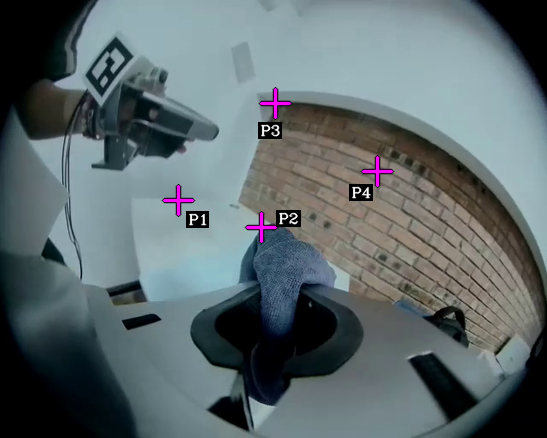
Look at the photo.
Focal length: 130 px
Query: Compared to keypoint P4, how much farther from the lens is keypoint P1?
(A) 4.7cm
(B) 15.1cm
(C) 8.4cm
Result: (C) 8.4cm
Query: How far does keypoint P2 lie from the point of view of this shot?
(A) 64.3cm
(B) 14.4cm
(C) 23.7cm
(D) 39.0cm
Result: (A) 64.3cm
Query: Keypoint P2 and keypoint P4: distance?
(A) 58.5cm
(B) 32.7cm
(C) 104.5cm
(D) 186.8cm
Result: (A) 58.5cm
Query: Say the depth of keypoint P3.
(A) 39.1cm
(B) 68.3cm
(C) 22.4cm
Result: (B) 68.3cm
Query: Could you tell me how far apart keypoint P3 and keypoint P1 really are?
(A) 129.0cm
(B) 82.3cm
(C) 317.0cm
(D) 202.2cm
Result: (B) 82.3cm
